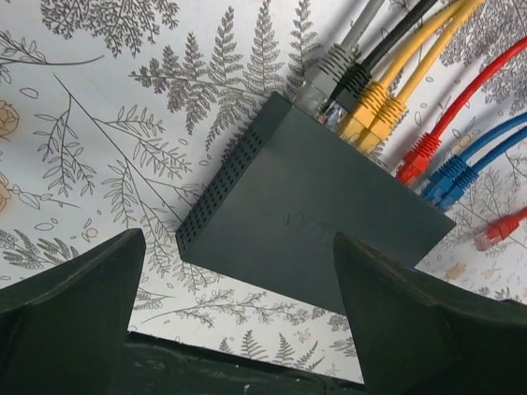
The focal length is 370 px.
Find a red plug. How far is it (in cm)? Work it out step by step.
Pixel: (417, 159)
Edges: (409, 151), (427, 167)
Apparent span = √((427 - 409)² + (167 - 151)²) = 24 px
Physical span ≈ 1.4 cm
Depth = focal length · physical span / apparent span = 370 · 1.4 / 24 = 21.6 cm
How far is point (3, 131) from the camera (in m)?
0.16
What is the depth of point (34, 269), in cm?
20.3
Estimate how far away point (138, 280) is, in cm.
14.5
